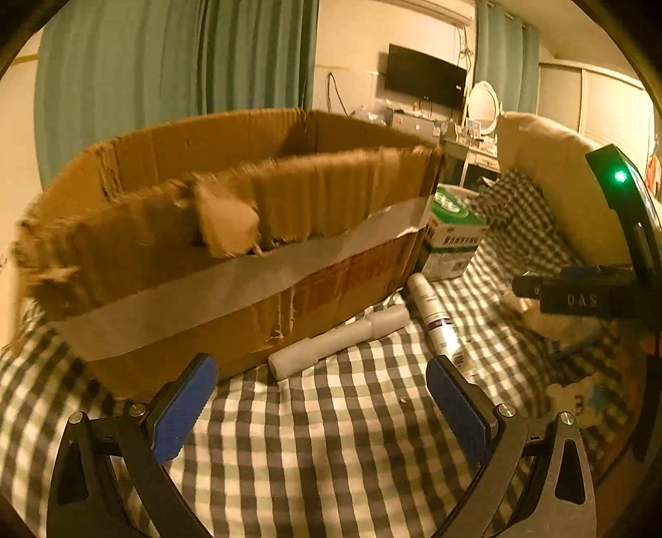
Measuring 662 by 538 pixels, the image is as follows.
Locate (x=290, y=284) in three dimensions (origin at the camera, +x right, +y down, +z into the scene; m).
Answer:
(-0.017, 0.001, 0.129)

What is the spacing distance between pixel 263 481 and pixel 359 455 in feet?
0.201

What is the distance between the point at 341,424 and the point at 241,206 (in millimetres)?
141

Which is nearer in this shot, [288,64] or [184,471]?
[184,471]

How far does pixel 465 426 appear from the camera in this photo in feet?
0.218

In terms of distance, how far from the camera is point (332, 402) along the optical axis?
15.8 centimetres

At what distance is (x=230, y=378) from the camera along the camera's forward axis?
0.166 meters

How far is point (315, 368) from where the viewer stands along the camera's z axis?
0.178 metres

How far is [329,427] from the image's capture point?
144mm

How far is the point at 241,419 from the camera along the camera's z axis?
0.461 feet

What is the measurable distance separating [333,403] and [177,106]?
1747 mm

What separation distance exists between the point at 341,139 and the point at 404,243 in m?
0.147

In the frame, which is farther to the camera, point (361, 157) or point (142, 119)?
point (142, 119)

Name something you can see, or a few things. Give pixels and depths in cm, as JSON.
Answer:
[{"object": "grey tube", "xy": [339, 341], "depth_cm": 18.9}, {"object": "white bottle", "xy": [435, 318], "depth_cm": 20.7}, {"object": "torn cardboard box", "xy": [248, 231], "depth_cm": 8.3}, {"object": "checked bedspread", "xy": [331, 435], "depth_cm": 14.0}]

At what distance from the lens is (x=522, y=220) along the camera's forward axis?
347mm

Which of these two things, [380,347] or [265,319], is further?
[380,347]

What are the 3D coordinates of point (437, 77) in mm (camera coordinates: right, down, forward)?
(898, -1608, 1352)

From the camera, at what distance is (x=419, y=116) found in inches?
52.97
